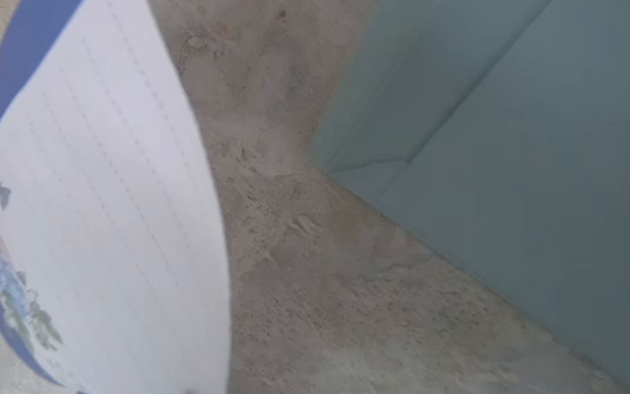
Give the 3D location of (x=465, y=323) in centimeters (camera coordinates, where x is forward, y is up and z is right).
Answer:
(15.3, -3.1, 3.8)

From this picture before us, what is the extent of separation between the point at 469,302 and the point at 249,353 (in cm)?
6.3

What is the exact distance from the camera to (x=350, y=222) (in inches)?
5.92

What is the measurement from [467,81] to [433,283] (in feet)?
0.172

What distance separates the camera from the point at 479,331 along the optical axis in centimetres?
15.3

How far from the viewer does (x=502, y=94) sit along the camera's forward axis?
146mm

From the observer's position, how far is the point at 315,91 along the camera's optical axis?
0.481 feet

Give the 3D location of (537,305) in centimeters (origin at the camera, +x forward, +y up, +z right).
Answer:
(15.2, -2.5, 5.5)

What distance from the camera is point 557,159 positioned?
0.148 metres

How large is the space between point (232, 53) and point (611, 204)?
106 mm

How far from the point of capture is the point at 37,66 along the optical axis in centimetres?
8.6

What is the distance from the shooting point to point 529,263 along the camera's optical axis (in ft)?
0.495

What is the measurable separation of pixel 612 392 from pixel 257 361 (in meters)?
0.091

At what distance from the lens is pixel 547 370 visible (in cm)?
15.4

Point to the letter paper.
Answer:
(113,172)
